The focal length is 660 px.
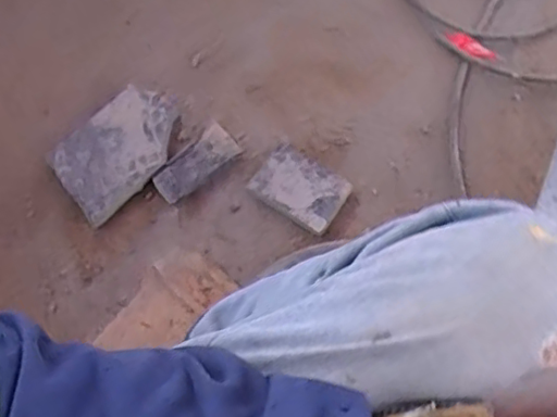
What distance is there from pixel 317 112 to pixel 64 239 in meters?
0.367

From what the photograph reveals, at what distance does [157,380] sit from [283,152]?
1.996 feet

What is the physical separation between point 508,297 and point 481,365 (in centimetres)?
3.4

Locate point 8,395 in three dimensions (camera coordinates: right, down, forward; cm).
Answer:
(-10.1, 7.0, 24.4)

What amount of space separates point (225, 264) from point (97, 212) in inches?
6.86

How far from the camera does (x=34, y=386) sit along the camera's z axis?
24.8cm

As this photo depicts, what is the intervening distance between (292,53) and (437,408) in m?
0.704

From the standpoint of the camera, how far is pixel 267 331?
1.113ft

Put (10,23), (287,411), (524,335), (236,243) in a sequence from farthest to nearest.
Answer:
(10,23)
(236,243)
(524,335)
(287,411)

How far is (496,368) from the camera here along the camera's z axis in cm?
30.7

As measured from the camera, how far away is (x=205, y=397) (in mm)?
272

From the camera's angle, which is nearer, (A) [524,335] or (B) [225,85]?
(A) [524,335]

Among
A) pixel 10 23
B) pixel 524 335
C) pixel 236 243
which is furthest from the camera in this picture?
pixel 10 23

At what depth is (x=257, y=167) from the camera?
84.9 cm

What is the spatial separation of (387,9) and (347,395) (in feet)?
2.460

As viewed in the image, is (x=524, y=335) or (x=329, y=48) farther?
(x=329, y=48)

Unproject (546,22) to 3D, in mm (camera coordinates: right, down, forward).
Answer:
(368, -256, 927)

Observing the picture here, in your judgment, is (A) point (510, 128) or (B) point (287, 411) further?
(A) point (510, 128)

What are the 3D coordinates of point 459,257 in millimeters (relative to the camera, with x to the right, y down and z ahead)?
(89, 24, 330)

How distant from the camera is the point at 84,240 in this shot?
82.8 cm

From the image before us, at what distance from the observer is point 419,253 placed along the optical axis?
345mm

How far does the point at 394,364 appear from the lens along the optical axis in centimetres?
31.1

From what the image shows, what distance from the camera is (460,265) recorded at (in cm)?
32.6
